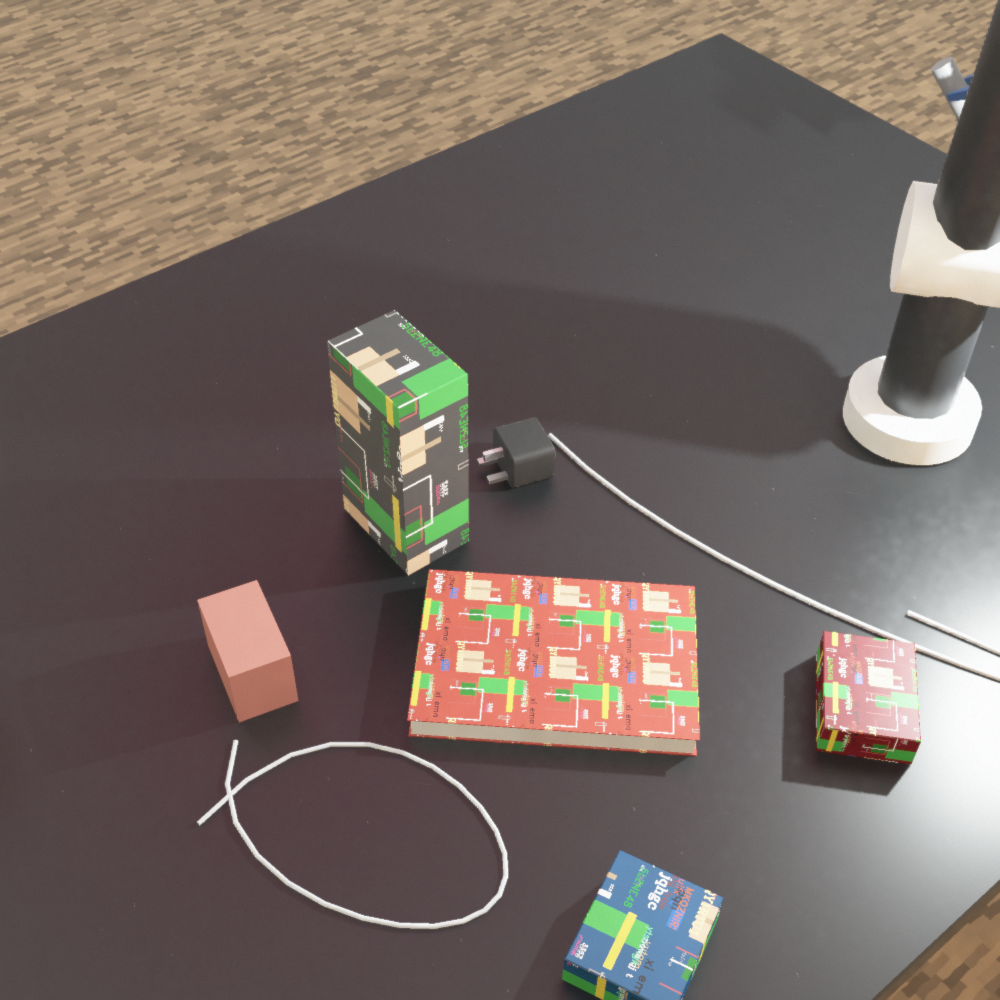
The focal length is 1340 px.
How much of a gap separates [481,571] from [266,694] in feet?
0.669

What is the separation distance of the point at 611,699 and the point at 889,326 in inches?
21.07

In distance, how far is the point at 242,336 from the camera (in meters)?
1.260

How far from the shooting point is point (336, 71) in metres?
2.836

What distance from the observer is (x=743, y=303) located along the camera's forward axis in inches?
51.31

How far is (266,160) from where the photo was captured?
8.526ft

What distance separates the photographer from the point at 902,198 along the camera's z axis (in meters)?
1.430

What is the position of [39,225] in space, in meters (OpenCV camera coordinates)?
(-0.839, -0.500, 2.442)

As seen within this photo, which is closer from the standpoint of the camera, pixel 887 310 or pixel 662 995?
pixel 662 995

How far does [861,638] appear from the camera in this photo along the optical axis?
0.985 meters

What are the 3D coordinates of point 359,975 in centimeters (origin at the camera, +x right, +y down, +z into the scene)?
(-8.8, 29.6, 83.5)

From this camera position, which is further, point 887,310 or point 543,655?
point 887,310

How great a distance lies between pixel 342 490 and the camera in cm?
112.3

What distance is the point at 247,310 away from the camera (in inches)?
50.66

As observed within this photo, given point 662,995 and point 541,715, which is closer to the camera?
point 662,995

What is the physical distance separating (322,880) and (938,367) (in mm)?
635

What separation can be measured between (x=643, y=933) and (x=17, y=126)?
7.719ft
